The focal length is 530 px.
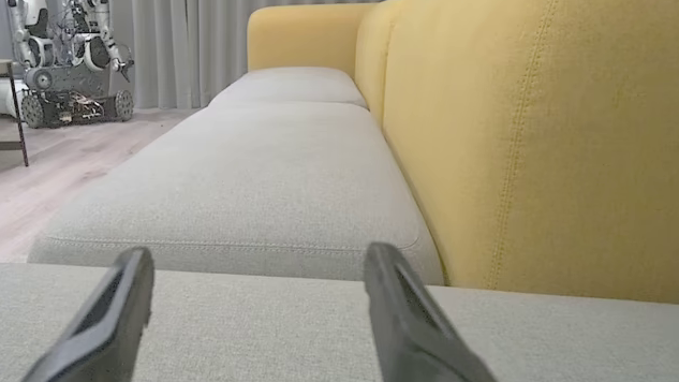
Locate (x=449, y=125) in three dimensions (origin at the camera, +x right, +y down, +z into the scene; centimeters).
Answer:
(14.7, -8.9, 76.1)

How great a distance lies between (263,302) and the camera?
430mm

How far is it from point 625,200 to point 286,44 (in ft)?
8.369

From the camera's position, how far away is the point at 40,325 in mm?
368

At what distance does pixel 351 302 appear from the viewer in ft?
1.456

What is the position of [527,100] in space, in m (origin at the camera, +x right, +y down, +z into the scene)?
(0.185, -0.090, 0.573)

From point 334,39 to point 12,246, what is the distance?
198.0cm

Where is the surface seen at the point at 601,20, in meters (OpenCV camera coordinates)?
(0.241, -0.158, 0.545)

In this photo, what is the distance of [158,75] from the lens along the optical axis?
375.1cm

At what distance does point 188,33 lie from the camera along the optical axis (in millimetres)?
3693

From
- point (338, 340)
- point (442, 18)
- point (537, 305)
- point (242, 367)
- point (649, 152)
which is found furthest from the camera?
point (442, 18)

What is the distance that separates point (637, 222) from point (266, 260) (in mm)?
399

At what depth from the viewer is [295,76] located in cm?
235.2

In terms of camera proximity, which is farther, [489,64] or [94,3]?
[94,3]

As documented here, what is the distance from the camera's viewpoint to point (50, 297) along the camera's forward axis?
0.416 m

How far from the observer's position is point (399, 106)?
4.166 feet

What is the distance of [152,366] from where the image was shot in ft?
1.076

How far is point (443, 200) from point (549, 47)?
0.851 ft

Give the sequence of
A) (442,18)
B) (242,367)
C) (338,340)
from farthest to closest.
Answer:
(442,18) > (338,340) > (242,367)

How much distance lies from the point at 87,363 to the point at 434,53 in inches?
35.44

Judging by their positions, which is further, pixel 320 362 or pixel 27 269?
pixel 27 269

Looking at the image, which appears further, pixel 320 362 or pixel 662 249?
pixel 662 249
